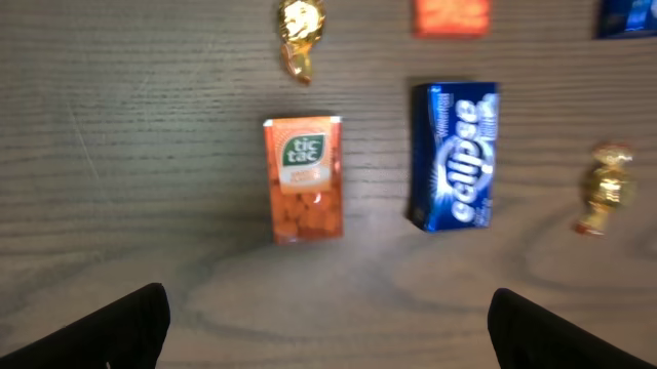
**Question:** Would the centre of the photo get closer to the blue pack if the blue pack were nudged slightly leftward?
**Answer:** yes

**Question:** To set a block down between the gold sweet and the blue pack in the image, which side of the gold sweet should it go on, right or left?
**Answer:** right

**Question:** If the photo is cropped starting at the lower edge, would the blue pack be removed before the gold sweet?
**Answer:** yes

**Question:** Looking from the bottom of the picture upward, is the gold sweet seen earlier than the blue pack?
**Answer:** no

